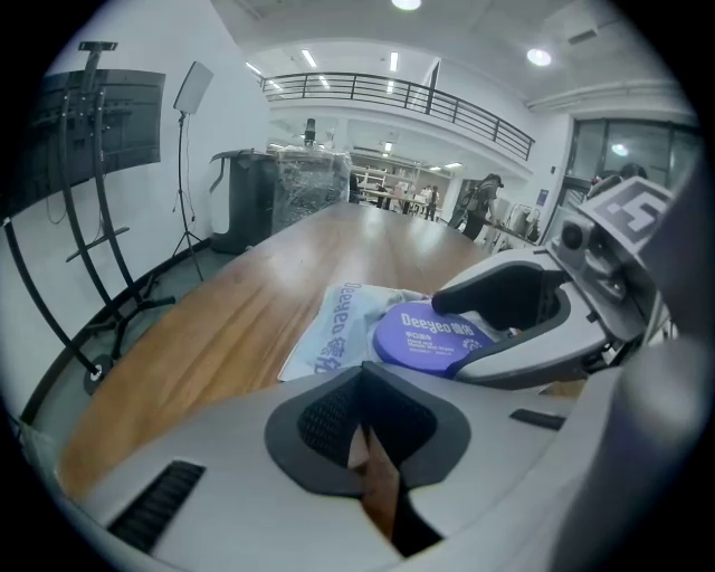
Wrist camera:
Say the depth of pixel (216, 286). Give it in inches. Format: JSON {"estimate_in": 5.5}
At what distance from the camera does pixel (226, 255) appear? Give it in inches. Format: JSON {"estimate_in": 59.5}
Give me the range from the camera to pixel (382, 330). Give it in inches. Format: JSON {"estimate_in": 4.3}
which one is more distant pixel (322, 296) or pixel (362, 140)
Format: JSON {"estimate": "pixel (362, 140)"}
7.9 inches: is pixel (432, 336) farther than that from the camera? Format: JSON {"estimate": false}
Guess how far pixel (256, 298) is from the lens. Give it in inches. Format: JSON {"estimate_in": 5.6}
